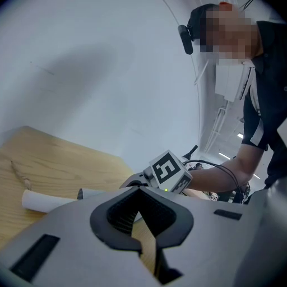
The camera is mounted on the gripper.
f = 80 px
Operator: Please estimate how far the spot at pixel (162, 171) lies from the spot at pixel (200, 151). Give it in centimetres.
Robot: 566.3 centimetres.
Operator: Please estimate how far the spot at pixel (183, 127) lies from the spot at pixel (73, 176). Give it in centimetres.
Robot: 138.7 centimetres.
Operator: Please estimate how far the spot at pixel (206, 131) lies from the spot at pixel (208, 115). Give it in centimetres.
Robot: 91.0 centimetres.
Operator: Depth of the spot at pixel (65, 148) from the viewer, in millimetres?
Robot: 275 millimetres.
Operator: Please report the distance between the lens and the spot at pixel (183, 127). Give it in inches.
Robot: 49.4 inches.
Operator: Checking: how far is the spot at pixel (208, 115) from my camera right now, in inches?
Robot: 98.3 inches.
